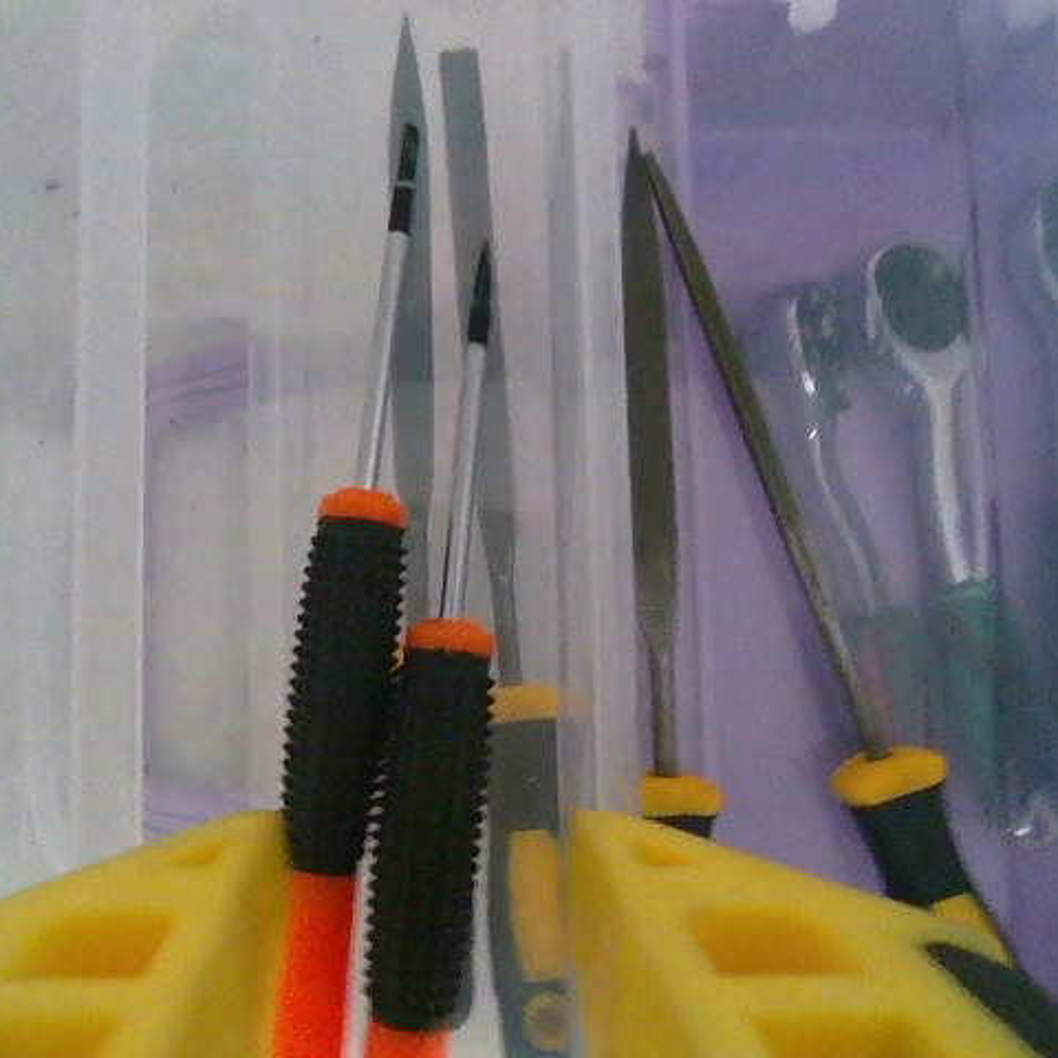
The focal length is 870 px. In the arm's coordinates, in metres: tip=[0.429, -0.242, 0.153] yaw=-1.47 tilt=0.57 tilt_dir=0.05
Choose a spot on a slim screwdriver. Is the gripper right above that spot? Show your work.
Slim screwdriver: pixel (887, 783)
Spot straight below the gripper: (429, 859)
Gap right in the picture ≈ 0.076 m
Gap up in the picture ≈ 0.000 m
Picture right, in the arm's axes = (cos(yaw), sin(yaw)) = (cos(-1.47), sin(-1.47)) = (0.101, -0.995)
Picture up, in the arm's axes = (-sin(yaw), cos(yaw)) = (0.995, 0.101)
Move = gap right × picture right + gap up × picture up = 0.076 × (0.101, -0.995) + 0.000 × (0.995, 0.101) = (0.008, -0.076) m
Goal = tip + move = (0.429, -0.242) + (0.008, -0.076) = (0.437, -0.318) m
Distance to move = √(0.008² + (-0.076)²) = 0.076 m
Lined up (within 0.02 m)? 0.076 ≥ 0.02, so no
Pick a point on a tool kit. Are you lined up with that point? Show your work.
Tool kit: pixel (162, 684)
Spot straight below the gripper: (429, 859)
Gap right in the picture ≈ -0.063 m
Gap up in the picture ≈ 0.012 m
Picture right, in the arm's axes = (cos(yaw), sin(yaw)) = (cos(-1.47), sin(-1.47)) = (0.101, -0.995)
Picture up, in the arm's axes = (-sin(yaw), cos(yaw)) = (0.995, 0.101)
Move = gap right × picture right + gap up × picture up = -0.063 × (0.101, -0.995) + 0.012 × (0.995, 0.101) = (0.006, 0.064) m
Goal = tip + move = (0.429, -0.242) + (0.006, 0.064) = (0.435, -0.178) m
Distance to move = √(0.006² + 0.064²) = 0.064 m
Lined up (within 0.02 m)? 0.064 ≥ 0.02, so no
